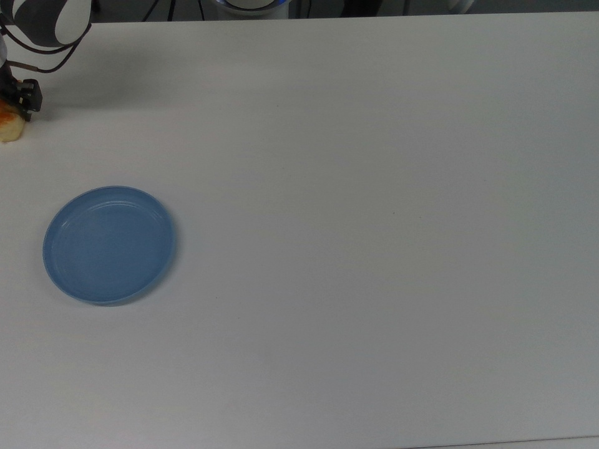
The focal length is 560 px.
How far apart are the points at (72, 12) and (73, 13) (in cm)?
0.2
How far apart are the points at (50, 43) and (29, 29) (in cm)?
3.0
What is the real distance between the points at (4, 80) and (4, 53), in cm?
5.7
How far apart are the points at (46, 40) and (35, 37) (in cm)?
1.3
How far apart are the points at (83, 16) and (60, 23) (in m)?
0.036
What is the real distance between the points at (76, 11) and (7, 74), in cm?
20.2
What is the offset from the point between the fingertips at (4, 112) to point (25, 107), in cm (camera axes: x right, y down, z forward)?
5.6, 0.0, -4.0
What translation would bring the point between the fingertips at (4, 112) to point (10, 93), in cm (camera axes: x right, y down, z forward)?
5.2, -1.4, -8.2
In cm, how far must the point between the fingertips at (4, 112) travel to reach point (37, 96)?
10.4
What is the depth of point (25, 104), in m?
0.934
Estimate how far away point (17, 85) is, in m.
0.886
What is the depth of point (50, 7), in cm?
70.7
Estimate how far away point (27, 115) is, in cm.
95.9
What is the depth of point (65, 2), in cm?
71.3
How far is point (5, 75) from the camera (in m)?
0.847
